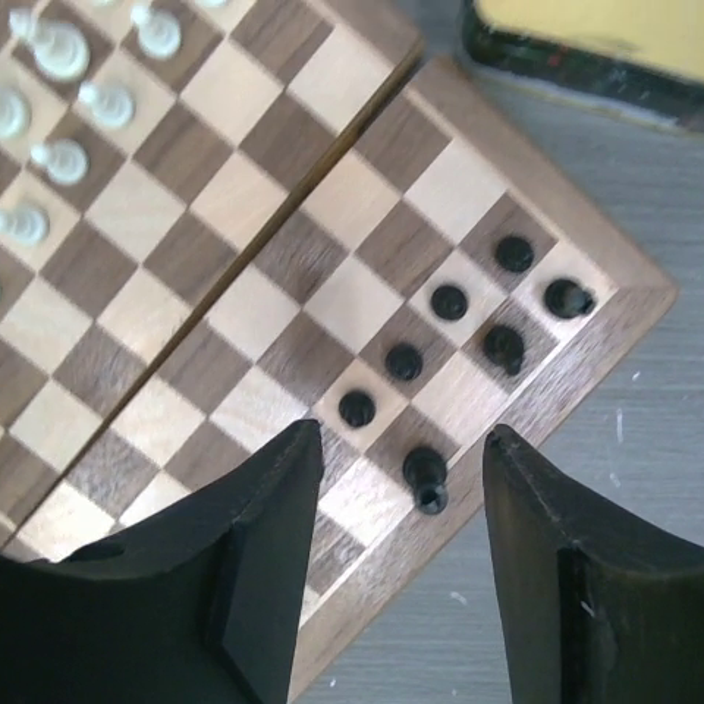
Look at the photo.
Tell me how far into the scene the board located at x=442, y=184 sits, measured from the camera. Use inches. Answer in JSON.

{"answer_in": 10.1}

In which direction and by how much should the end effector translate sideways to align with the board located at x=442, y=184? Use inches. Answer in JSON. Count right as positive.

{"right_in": 0.6}

